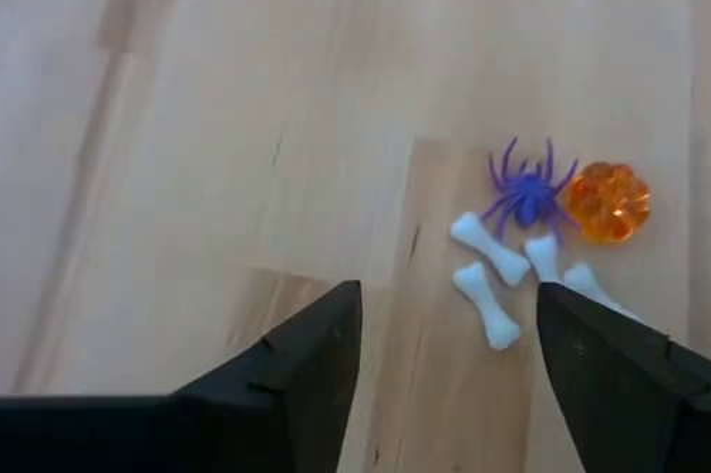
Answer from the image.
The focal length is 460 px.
gripper cam: up or down to line up with the purple spider located at 526,191? Return JSON.

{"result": "up"}

Which way is the purple spider located at 526,191 from the fingertips, left or right, and how far in cm? Return JSON. Positive means right.

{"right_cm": 2.5}

How far are the tips of the gripper jaws from the orange pumpkin located at 607,202 in cm? Return JSON.

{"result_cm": 5.8}

How far ahead, along the approach direction, is the purple spider located at 526,191 from the gripper fingers in cm? Return JSON.

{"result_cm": 3.7}

